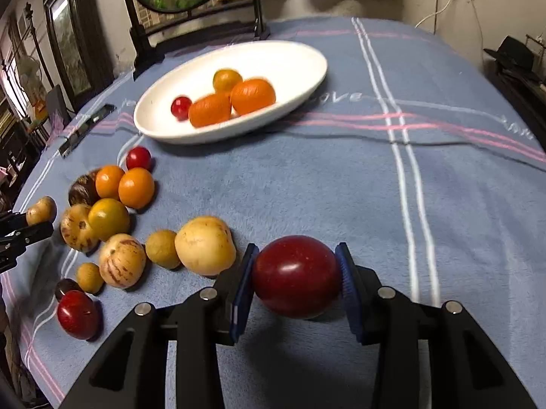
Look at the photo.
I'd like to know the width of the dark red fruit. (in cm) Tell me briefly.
Edge to edge, the dark red fruit spans 3.8 cm.

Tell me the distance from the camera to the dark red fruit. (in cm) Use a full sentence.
From the viewpoint of this photo, the dark red fruit is 8.8 cm away.

